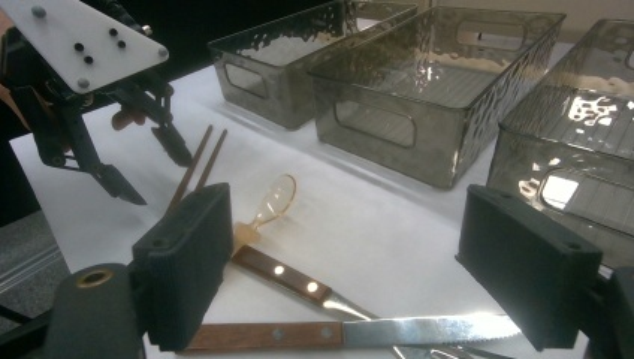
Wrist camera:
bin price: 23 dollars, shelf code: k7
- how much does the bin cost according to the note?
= the bin costs 23 dollars.
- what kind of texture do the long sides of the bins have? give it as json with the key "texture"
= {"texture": "rippled"}
- Estimate the distance from the camera to the spot at pixel [290, 18]. Give it in mm.
= 489
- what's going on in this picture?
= a robot gripper is over a white table with some utensils lying on it and see-through bins lined up at the back, with another gripper off to the left.
- Is it the case that the knife at [359, 331] is closer to the camera than the spot at pixel [53, 244]? (Y/N)
= Y
- The spot at pixel [561, 268] or the spot at pixel [26, 295], farther from camera?
= spot at pixel [26, 295]
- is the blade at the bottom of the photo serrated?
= yes, its edge is serrated.
